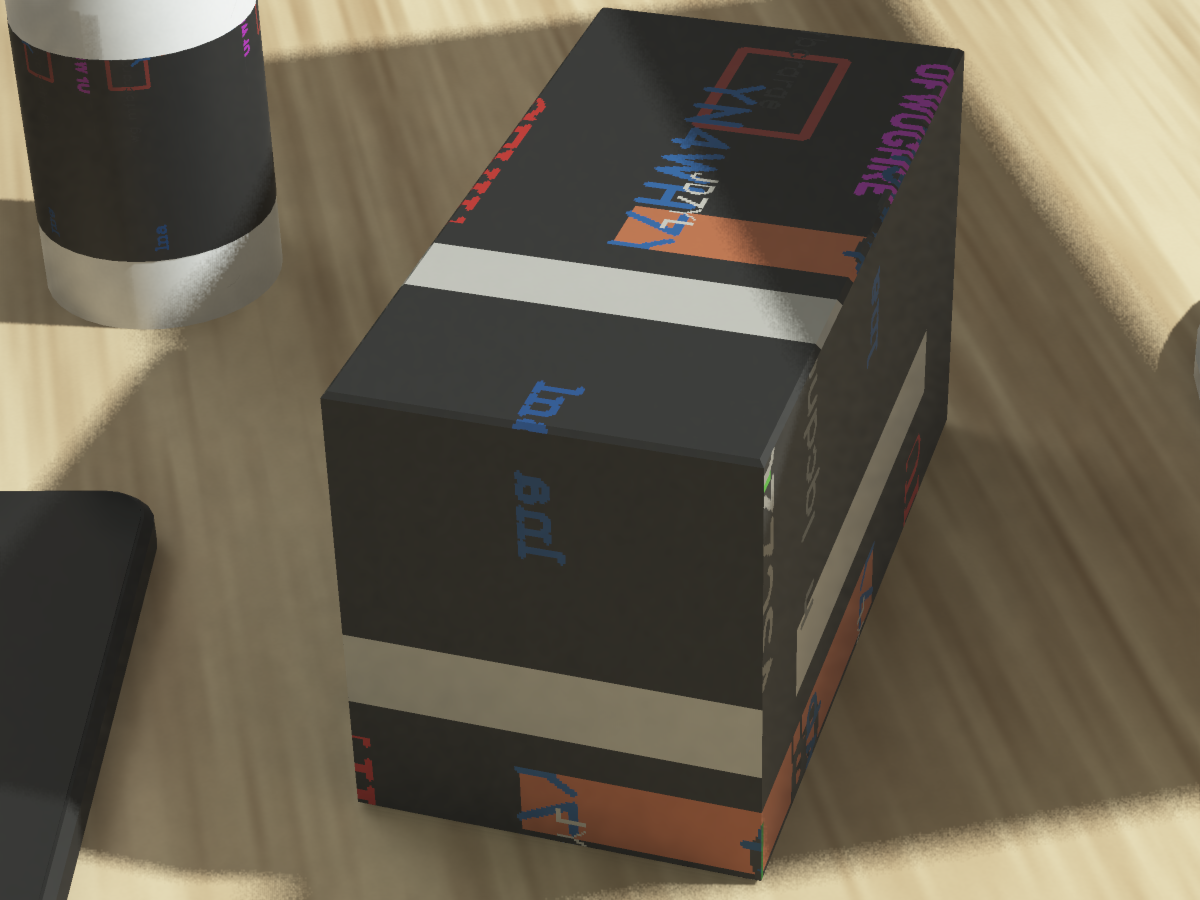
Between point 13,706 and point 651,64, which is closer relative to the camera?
point 13,706

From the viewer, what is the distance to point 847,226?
0.443 m

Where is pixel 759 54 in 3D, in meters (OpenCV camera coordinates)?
(0.026, -0.065, 0.491)

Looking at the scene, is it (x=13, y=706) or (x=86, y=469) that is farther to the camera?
(x=86, y=469)

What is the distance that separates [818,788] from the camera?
45.1 cm

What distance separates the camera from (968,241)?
1.924 feet

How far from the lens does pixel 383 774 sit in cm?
44.5

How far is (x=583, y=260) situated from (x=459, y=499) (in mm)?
46

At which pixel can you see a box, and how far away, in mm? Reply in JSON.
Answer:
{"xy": [648, 437], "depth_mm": 397}

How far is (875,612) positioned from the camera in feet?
1.598

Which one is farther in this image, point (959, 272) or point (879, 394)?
point (959, 272)

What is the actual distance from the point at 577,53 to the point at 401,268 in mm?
102

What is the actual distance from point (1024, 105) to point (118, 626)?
251mm

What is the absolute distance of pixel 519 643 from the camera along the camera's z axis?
42.2 cm

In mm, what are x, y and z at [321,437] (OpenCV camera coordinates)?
(-50, -2, 534)

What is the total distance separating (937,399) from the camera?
0.519m

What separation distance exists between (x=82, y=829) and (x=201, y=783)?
0.069 ft

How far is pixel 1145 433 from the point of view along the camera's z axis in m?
0.529
